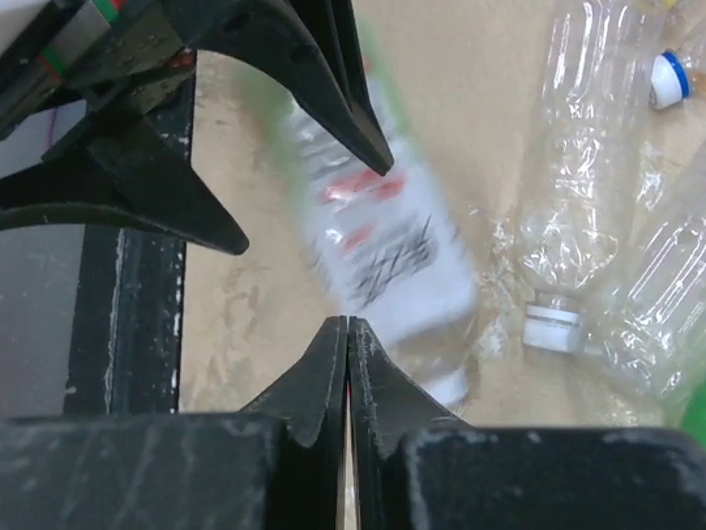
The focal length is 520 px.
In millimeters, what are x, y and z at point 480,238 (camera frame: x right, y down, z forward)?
(84, -18, 339)

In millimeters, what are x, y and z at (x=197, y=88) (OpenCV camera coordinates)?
(-144, -164, 475)

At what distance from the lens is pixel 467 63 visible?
376 mm

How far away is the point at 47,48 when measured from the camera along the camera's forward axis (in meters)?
0.133

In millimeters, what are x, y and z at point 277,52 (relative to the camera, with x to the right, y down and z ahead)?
(-22, -61, 148)

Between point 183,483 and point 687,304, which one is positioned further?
point 687,304

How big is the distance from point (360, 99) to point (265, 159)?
0.770ft

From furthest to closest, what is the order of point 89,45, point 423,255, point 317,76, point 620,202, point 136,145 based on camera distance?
point 620,202, point 423,255, point 136,145, point 317,76, point 89,45

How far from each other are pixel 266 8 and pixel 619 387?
0.837ft

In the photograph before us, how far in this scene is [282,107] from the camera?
0.432 meters

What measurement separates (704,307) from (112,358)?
16.14 inches

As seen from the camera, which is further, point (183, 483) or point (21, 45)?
point (21, 45)

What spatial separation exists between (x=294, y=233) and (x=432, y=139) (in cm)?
12.4

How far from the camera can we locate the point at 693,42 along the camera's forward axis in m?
0.302

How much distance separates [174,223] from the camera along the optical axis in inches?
8.82

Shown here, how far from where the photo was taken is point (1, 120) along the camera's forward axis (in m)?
0.152

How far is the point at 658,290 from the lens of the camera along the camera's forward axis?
25.0 cm

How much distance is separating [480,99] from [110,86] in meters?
0.257

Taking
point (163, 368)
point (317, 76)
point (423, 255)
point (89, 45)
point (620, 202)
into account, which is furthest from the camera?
point (163, 368)

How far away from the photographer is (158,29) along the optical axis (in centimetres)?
14.0

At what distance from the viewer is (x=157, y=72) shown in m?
0.198

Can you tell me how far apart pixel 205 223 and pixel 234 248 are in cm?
1.9
